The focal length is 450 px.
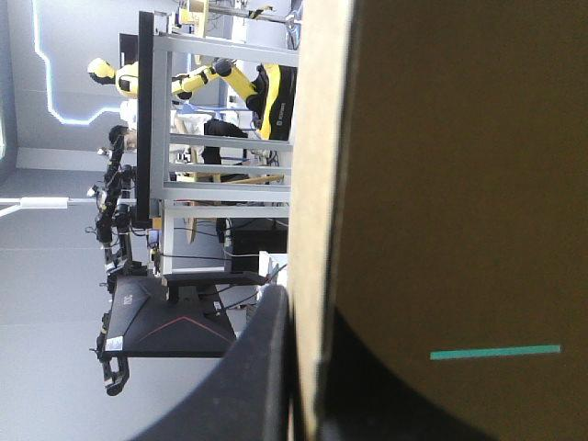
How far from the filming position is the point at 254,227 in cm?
243.1

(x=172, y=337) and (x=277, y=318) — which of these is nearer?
(x=277, y=318)

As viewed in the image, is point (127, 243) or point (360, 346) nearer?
point (360, 346)

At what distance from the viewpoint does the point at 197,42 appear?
183.0cm

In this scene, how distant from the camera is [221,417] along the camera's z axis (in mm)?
64

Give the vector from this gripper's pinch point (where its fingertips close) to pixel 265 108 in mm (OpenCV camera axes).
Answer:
(-151, -560, 2565)

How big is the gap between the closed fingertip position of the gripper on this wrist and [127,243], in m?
2.295

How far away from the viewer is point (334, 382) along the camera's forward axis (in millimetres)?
72

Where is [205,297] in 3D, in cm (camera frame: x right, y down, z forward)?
(-32.0, 37.5, 171.4)

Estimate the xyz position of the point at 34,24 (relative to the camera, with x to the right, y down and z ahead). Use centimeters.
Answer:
(-257.5, -175.2, 462.2)

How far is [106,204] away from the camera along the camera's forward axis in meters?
2.174

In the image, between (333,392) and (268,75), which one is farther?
(268,75)

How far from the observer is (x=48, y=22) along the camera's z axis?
4.626 m

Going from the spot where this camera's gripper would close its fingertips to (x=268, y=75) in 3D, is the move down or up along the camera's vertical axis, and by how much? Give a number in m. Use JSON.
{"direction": "up", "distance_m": 0.722}

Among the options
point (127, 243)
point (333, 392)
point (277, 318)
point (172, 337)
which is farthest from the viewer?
point (127, 243)

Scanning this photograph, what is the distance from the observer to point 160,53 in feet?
6.032

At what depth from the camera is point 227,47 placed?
1838mm

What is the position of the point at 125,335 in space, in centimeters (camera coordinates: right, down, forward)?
(-52.0, 43.5, 144.2)

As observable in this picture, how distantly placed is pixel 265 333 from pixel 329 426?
3.1cm

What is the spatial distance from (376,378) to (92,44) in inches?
211.38

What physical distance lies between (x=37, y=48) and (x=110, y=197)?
3.389 meters

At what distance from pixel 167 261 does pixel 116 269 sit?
24.6 centimetres

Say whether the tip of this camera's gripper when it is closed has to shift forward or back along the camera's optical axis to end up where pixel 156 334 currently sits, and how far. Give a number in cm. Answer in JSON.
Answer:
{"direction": "forward", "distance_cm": 133.1}

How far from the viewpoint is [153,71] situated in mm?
1845

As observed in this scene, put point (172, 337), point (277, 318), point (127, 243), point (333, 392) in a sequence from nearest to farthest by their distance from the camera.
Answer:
point (333, 392) < point (277, 318) < point (172, 337) < point (127, 243)

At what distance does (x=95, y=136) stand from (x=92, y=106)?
13.36 inches

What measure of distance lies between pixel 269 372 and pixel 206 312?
1.597 meters
